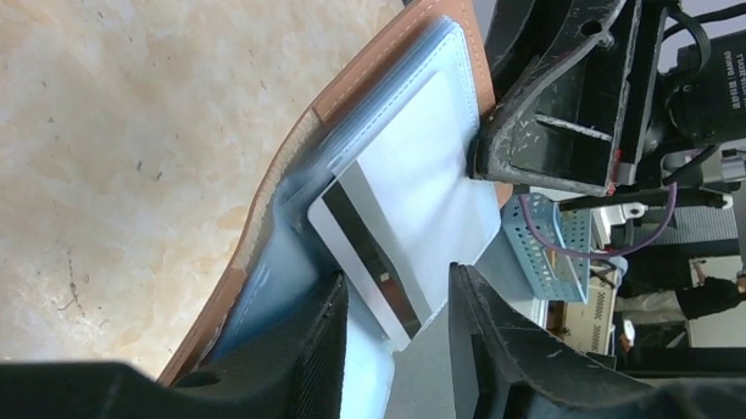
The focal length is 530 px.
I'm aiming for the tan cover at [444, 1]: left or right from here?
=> Right.
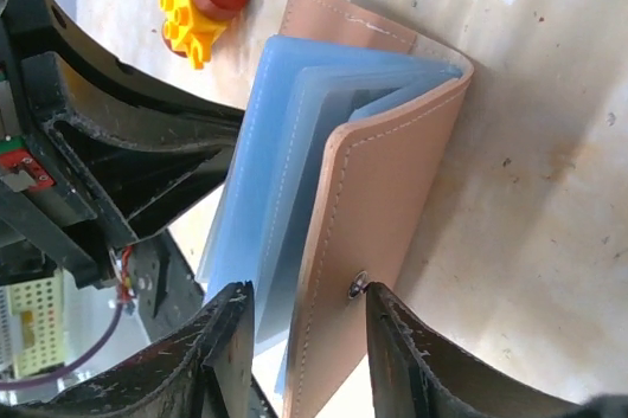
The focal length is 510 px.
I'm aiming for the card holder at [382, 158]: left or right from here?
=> Right.
